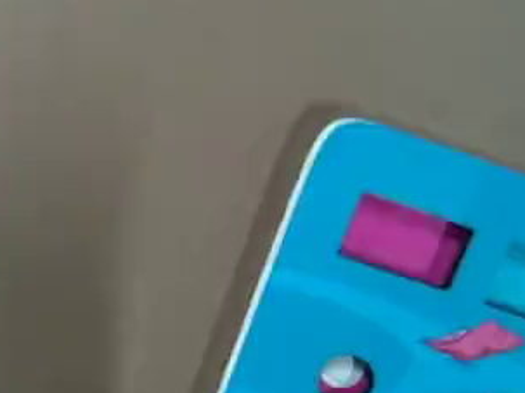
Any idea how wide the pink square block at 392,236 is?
1.4 cm
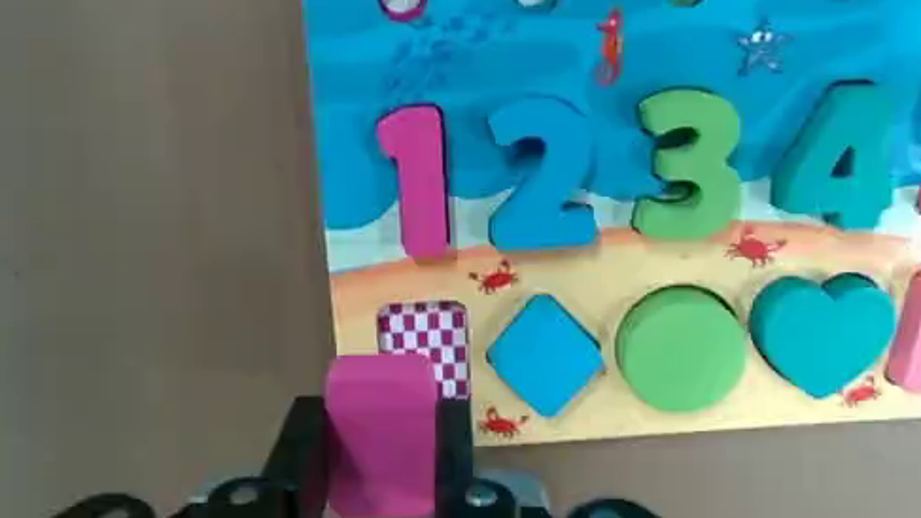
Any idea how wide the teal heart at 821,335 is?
3.5 cm
